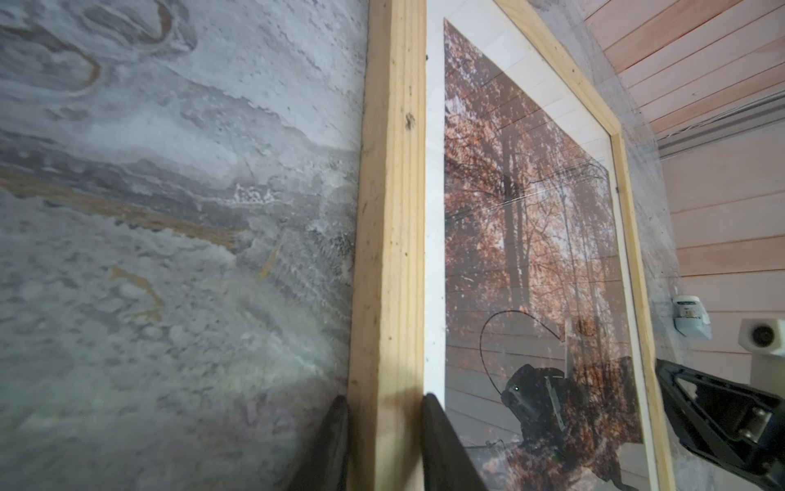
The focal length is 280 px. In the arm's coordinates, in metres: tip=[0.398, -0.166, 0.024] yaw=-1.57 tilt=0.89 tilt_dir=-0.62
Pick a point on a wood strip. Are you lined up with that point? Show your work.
Wood strip: at (385, 350)
Where the gripper would land if lowered straight down: (382, 413)
Gap right in the picture ≈ -0.004 m
Gap up in the picture ≈ 0.020 m
Picture right, in the arm's axes = (cos(yaw), sin(yaw)) = (cos(-1.57), sin(-1.57)) = (0.001, -1.000)
Picture up, in the arm's axes = (-sin(yaw), cos(yaw)) = (1.000, 0.001)
Move = gap right * picture right + gap up * picture up = -0.004 * (0.001, -1.000) + 0.020 * (1.000, 0.001) = (0.020, 0.004) m
Target = tip + move = (0.398, -0.166) + (0.020, 0.004) = (0.418, -0.162) m
Length of the move = sqrt(0.020^2 + 0.004^2) = 0.02040 m
Lined up (within 0.02 m)? 0.02040 >= 0.02, so no
